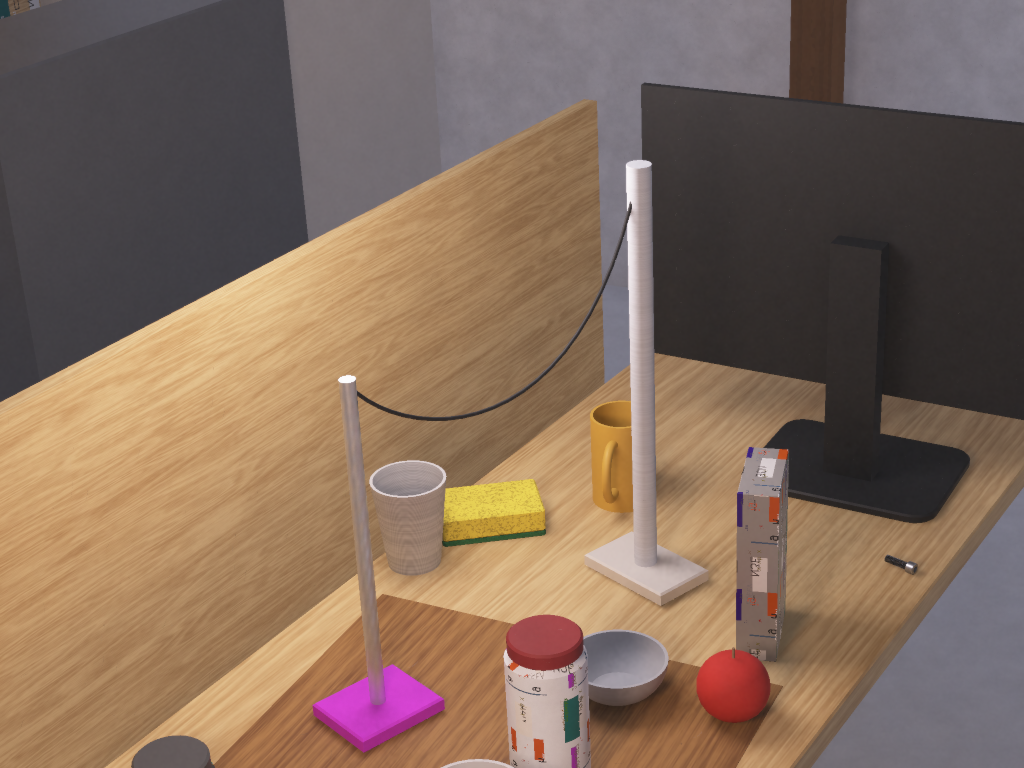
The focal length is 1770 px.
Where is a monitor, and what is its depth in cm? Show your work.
Location: (843, 272)
Edges: (832, 102), (832, 506)
Span in pixels = 506 - 102 = 404 px
Actual span ~ 43.0 cm
Distance from the camera = focal length * actual span / span in pixels = 1770 * 43.0 / 404 = 188.4 cm
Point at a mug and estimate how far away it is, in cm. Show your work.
Location: (612, 456)
Edges: (610, 402), (612, 511)
Span in pixels = sqrt((612 - 610)**2 + (511 - 402)**2) = 109 px
Actual span ~ 11.9 cm
Distance from the camera = focal length * actual span / span in pixels = 1770 * 11.9 / 109 = 193.2 cm
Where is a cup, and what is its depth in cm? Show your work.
Location: (410, 514)
Edges: (407, 461), (407, 574)
Span in pixels = 574 - 461 = 113 px
Actual span ~ 11.7 cm
Distance from the camera = focal length * actual span / span in pixels = 1770 * 11.7 / 113 = 183.3 cm
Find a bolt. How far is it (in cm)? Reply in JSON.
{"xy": [905, 565], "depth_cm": 178.0}
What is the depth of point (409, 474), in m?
1.84
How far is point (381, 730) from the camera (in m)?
1.56
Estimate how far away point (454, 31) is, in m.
4.18
